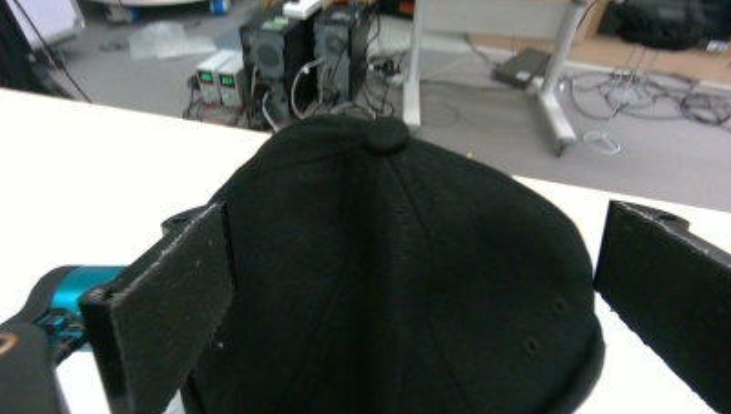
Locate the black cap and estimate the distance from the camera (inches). (396, 285), 5.0 inches
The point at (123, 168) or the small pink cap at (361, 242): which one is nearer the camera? not visible
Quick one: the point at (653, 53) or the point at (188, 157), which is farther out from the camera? point at (653, 53)
